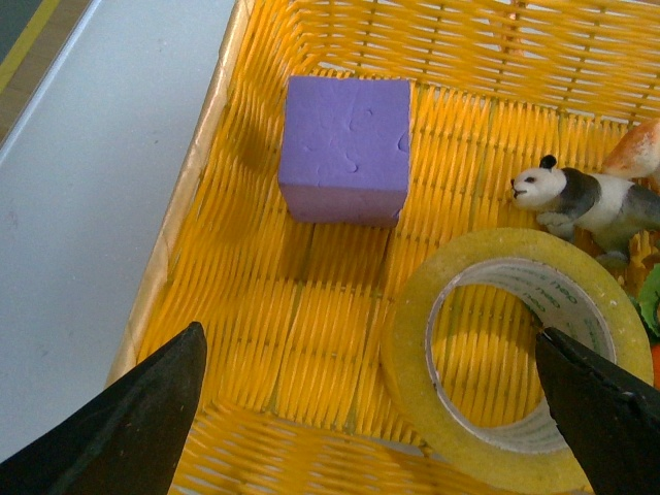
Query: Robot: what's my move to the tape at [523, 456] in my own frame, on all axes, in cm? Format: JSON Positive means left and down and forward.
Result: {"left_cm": -6.8, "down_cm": 8.2, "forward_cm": 2.3}
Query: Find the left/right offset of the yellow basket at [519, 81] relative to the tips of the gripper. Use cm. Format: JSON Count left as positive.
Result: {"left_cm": -10.8}
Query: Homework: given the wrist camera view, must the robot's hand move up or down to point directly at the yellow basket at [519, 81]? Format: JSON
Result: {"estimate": "up"}
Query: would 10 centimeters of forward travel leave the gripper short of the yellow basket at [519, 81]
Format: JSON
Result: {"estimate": true}
